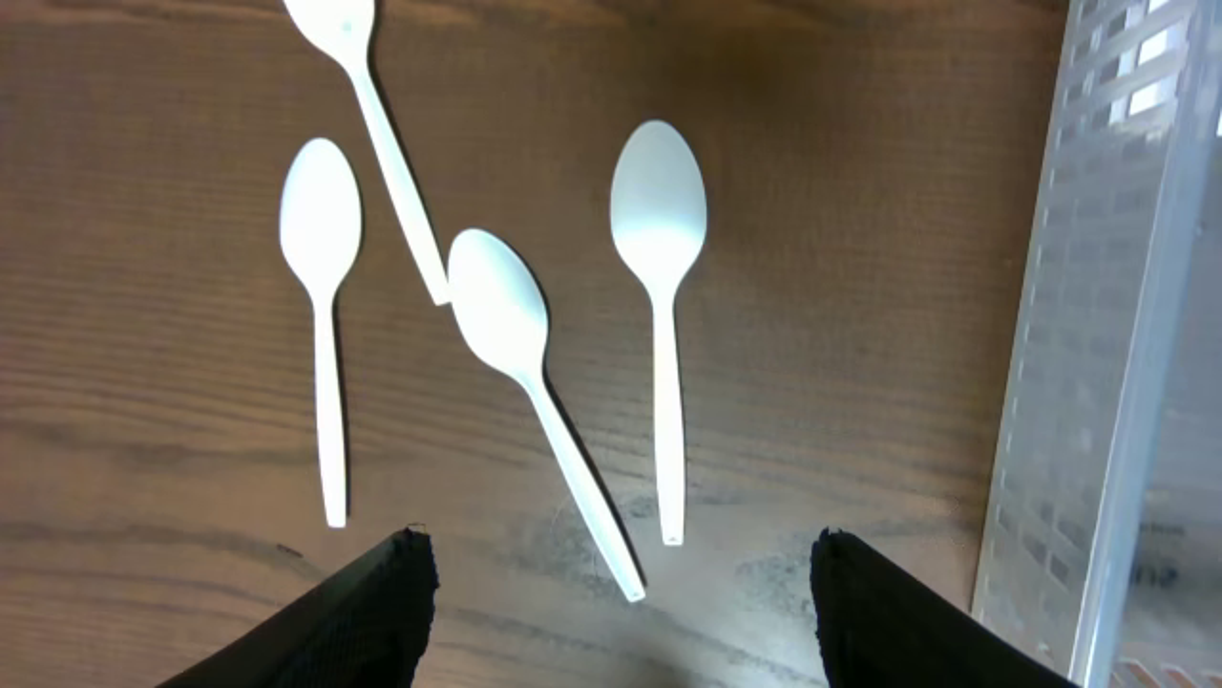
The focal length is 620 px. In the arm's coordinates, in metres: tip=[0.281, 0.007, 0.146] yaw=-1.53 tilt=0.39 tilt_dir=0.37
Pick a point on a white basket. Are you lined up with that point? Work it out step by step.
White basket: at (1100, 595)
Where the gripper would land: (665, 395)
Gap right in the picture ≈ 0.115 m
Gap up in the picture ≈ -0.033 m
Picture right, in the arm's axes = (cos(yaw), sin(yaw)) = (cos(-1.53), sin(-1.53)) = (0.041, -0.999)
Picture up, in the arm's axes = (-sin(yaw), cos(yaw)) = (0.999, 0.041)
Move = gap right × picture right + gap up × picture up = 0.115 × (0.041, -0.999) + (-0.033) × (0.999, 0.041) = (-0.028, -0.116) m
New position = tip + move = (0.281, 0.007) + (-0.028, -0.116) = (0.253, -0.109) m
Distance to move = √((-0.028)² + (-0.116)²) = 0.119 m
Lined up (within 0.02 m)? 0.119 ≥ 0.02, so no
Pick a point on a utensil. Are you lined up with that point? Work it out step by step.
Utensil: at (659, 211)
Where the gripper would land: (665, 395)
Gap right in the picture ≈ -0.003 m
Gap up in the picture ≈ 0.073 m
Picture right, in the arm's axes = (cos(yaw), sin(yaw)) = (cos(-1.53), sin(-1.53)) = (0.041, -0.999)
Picture up, in the arm's axes = (-sin(yaw), cos(yaw)) = (0.999, 0.041)
Move = gap right × picture right + gap up × picture up = -0.003 × (0.041, -0.999) + 0.073 × (0.999, 0.041) = (0.073, 0.006) m
New position = tip + move = (0.281, 0.007) + (0.073, 0.006) = (0.354, 0.013) m
Distance to move = √(0.073² + 0.006²) = 0.073 m
Lined up (within 0.02 m)? 0.073 ≥ 0.02, so no
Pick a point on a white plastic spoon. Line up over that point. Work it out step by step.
White plastic spoon: at (319, 199)
Where the gripper would land: (665, 395)
Gap right in the picture ≈ -0.147 m
Gap up in the picture ≈ 0.080 m
Picture right, in the arm's axes = (cos(yaw), sin(yaw)) = (cos(-1.53), sin(-1.53)) = (0.041, -0.999)
Picture up, in the arm's axes = (-sin(yaw), cos(yaw)) = (0.999, 0.041)
Move = gap right × picture right + gap up × picture up = -0.147 × (0.041, -0.999) + 0.080 × (0.999, 0.041) = (0.074, 0.150) m
New position = tip + move = (0.281, 0.007) + (0.074, 0.150) = (0.355, 0.157) m
Distance to move = √(0.074² + 0.150²) = 0.167 m
Lined up already (within 0.02 m)? 0.167 ≥ 0.02, so no
